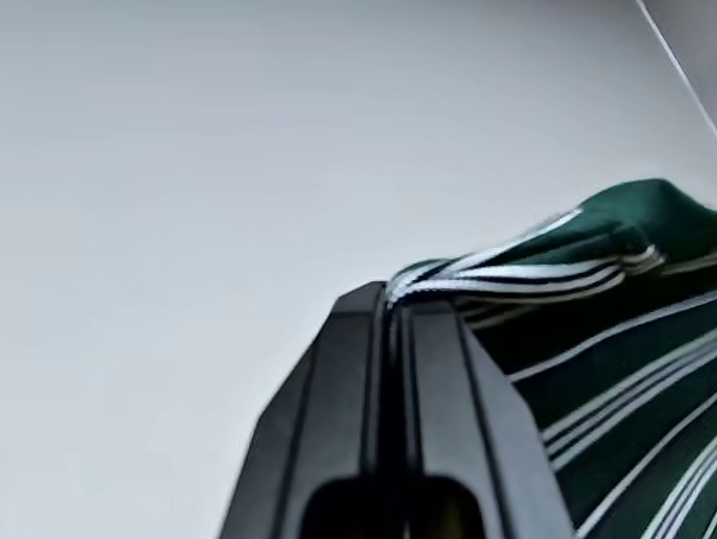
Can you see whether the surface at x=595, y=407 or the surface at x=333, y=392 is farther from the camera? the surface at x=595, y=407
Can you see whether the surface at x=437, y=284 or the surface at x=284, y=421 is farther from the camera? the surface at x=437, y=284
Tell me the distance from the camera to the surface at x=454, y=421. around 60mm
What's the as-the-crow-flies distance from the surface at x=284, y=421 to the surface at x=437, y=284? around 39mm
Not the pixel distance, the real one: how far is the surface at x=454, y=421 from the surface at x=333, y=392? around 18mm
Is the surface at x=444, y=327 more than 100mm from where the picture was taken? no
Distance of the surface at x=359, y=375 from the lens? around 65mm
